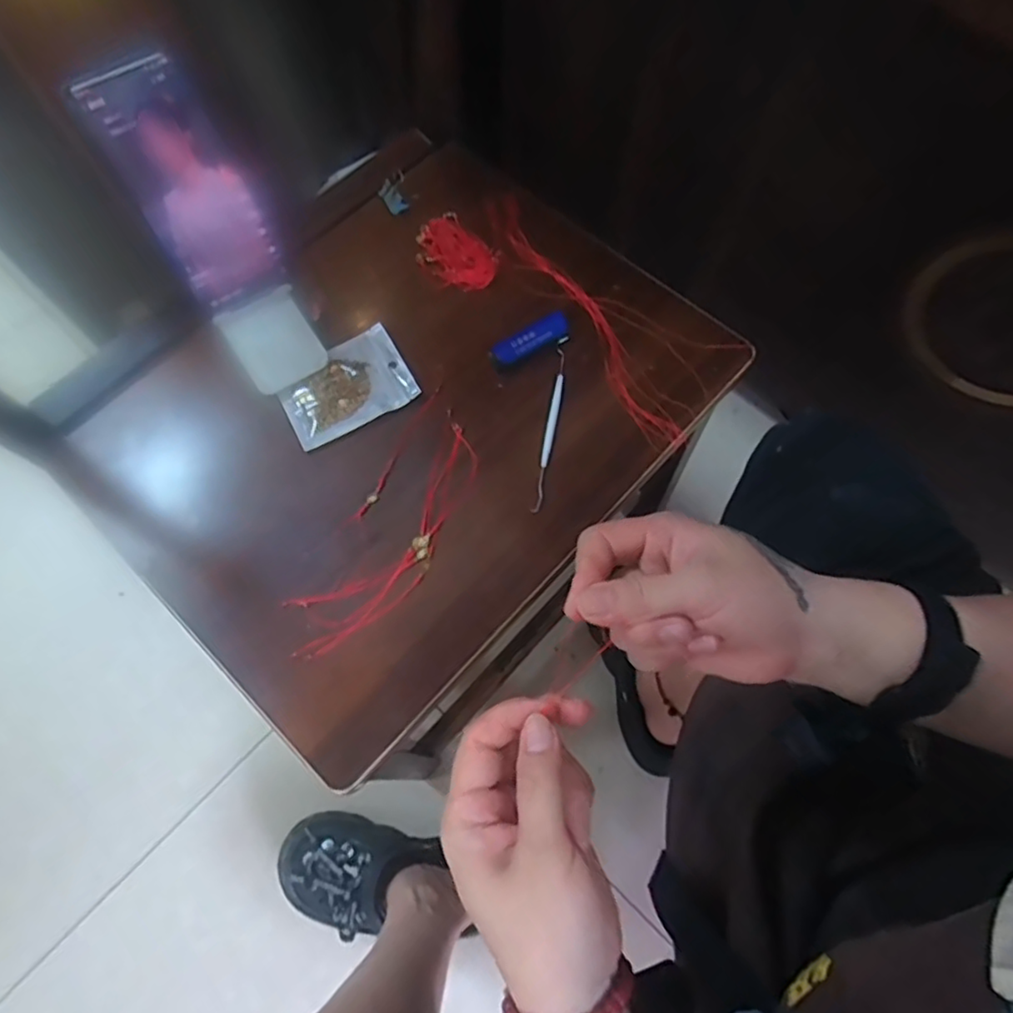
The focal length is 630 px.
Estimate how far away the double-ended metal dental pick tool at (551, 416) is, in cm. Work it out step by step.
Opposite edges: (565, 339), (537, 512)
Actual span parallel to the image plane: about 14.2 cm
Span in the image = sqrt((565 - 537)^2 + (512 - 339)^2) = 175 px
Distance = focal length * actual span / span in the image = 630 * 14.2 / 175 = 51.1 cm
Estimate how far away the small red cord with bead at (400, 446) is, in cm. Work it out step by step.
Opposite edges: (441, 385), (357, 520)
Actual span parallel to the image plane: about 12.9 cm
Span in the image = sqrt((441 - 357)^2 + (520 - 385)^2) = 159 px
Distance = focal length * actual span / span in the image = 630 * 12.9 / 159 = 51.1 cm
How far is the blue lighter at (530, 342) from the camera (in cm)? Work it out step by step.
Opposite edges: (492, 359), (568, 322)
Actual span parallel to the image plane: about 7.2 cm
Span in the image = sqrt((568 - 492)^2 + (359 - 322)^2) = 85 px
Distance = focal length * actual span / span in the image = 630 * 7.2 / 85 = 53.4 cm
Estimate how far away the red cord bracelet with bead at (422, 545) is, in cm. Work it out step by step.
Opposite edges: (474, 447), (296, 657)
Actual span parallel to the image plane: about 21.0 cm
Span in the image = sqrt((474 - 296)^2 + (657 - 447)^2) = 275 px
Distance = focal length * actual span / span in the image = 630 * 21.0 / 275 = 48.1 cm
